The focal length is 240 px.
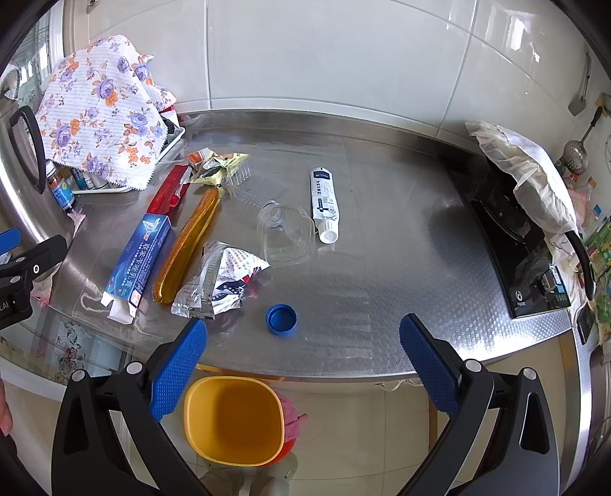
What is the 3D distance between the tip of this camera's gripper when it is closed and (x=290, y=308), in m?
0.118

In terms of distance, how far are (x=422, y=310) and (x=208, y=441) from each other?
565mm

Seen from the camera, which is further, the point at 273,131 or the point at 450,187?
the point at 273,131

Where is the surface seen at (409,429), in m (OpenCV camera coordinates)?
(0.461, 0.787, 0.736)

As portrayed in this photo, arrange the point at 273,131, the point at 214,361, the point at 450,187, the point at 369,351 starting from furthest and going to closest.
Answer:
the point at 273,131, the point at 450,187, the point at 369,351, the point at 214,361

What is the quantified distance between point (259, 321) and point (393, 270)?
0.184 m

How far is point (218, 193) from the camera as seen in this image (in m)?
0.336

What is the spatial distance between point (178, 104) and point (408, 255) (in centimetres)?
63.2

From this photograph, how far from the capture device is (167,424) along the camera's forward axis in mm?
664

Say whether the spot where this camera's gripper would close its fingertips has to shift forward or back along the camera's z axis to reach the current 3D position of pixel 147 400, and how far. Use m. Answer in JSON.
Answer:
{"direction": "back", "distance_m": 0.076}

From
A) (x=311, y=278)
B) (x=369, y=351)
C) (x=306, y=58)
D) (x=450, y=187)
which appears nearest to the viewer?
(x=369, y=351)

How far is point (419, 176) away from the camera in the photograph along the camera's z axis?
18.05 inches

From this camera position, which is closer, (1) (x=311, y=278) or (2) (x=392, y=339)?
(2) (x=392, y=339)

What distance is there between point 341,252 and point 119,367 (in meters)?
1.134

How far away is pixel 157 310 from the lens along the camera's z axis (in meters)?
0.233

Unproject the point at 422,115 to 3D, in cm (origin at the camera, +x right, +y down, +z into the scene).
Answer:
(29.4, -34.0, 46.5)

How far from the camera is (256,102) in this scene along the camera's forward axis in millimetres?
473

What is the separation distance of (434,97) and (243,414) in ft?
3.281

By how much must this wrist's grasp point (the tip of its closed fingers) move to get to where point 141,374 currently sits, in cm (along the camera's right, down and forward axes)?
(-5.8, 0.7, -7.0)

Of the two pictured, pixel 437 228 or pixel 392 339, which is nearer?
pixel 392 339

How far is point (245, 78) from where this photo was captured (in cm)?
42.2

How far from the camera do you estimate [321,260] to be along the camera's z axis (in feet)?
0.980

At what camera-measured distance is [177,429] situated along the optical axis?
0.661 m

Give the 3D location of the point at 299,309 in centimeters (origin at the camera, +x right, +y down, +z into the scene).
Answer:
(-0.6, 6.5, 25.6)

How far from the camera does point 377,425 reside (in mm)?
756

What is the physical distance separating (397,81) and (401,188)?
27.1 centimetres

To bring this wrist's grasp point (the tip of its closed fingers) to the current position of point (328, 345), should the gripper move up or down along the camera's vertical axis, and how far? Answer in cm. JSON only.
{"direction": "down", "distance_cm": 6.4}
